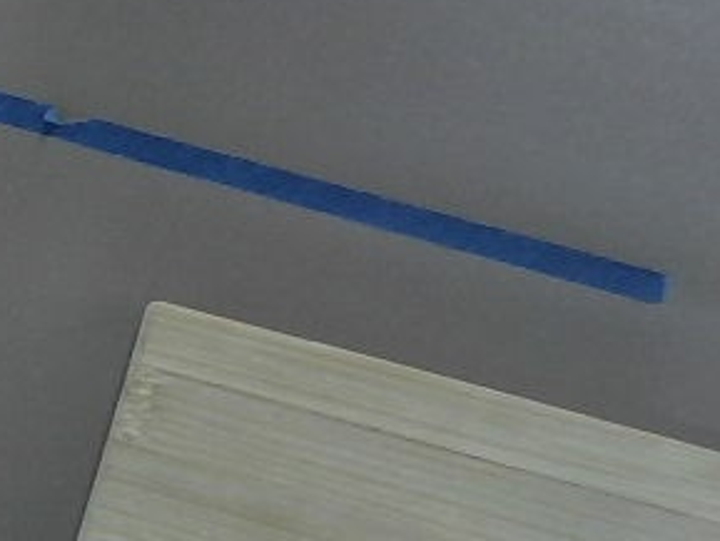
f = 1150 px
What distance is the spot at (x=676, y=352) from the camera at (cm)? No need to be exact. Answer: 35 centimeters.
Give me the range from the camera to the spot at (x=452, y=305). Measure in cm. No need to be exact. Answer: 35 centimeters.
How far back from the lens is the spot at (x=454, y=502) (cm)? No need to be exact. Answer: 33 centimeters.
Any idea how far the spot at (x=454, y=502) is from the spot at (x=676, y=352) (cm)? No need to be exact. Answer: 8 centimeters.
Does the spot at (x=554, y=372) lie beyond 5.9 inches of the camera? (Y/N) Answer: Y.
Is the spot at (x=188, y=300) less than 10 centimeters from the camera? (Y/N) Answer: N.
